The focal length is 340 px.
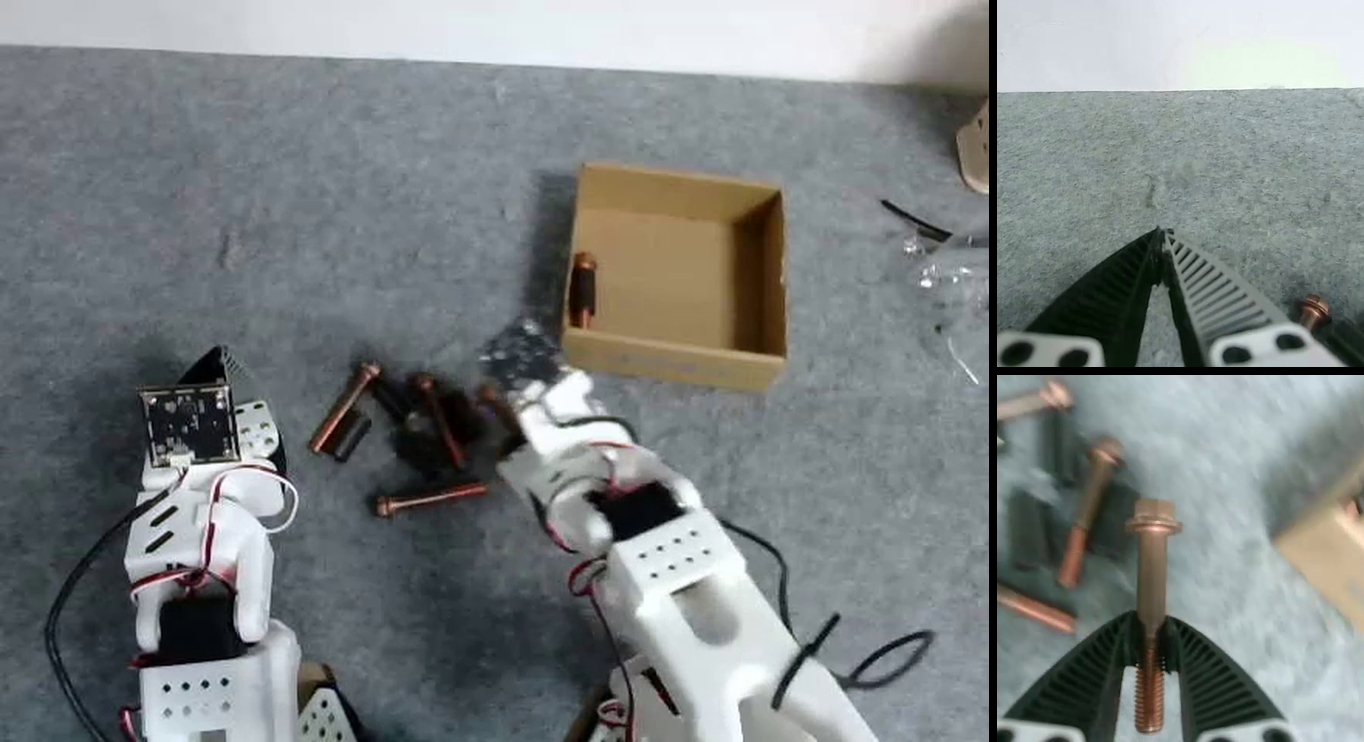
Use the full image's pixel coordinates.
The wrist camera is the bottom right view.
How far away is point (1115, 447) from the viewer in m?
0.165

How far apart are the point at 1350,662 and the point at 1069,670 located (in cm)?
14.0

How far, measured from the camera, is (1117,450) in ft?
0.540

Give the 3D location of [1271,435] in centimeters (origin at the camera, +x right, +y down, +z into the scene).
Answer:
(5.0, -6.8, 19.3)

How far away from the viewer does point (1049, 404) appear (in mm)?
165

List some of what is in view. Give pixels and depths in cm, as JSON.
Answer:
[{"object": "copper bolt", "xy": [1152, 566], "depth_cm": 12.2}, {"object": "sleeve", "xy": [1032, 528], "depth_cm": 14.7}, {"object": "box", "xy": [1361, 573], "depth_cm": 14.1}]

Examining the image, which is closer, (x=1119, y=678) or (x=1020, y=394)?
(x=1119, y=678)

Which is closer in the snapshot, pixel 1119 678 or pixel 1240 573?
pixel 1119 678

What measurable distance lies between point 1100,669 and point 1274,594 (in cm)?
10.5

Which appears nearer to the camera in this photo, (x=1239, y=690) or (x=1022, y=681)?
(x=1239, y=690)

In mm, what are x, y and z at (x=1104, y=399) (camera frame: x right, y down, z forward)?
(-40, -84, 181)

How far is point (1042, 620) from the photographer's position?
0.146 metres

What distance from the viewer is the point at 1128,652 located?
108 millimetres

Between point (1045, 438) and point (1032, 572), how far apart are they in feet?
0.203

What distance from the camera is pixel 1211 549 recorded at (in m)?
0.172

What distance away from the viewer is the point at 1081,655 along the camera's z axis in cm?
9.5

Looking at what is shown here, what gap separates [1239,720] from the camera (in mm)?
80

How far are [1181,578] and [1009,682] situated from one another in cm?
8.7
